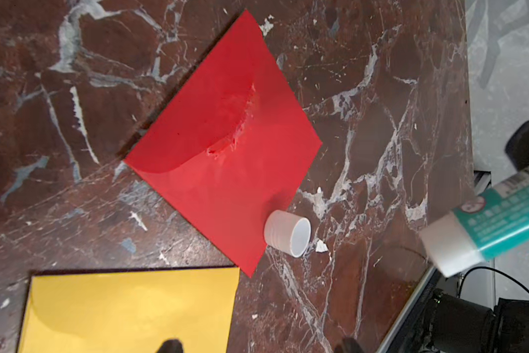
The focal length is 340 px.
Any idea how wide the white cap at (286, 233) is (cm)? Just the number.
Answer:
3.0
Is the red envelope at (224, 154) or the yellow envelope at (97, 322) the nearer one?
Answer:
yellow envelope
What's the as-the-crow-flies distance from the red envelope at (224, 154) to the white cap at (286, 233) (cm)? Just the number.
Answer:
6.3
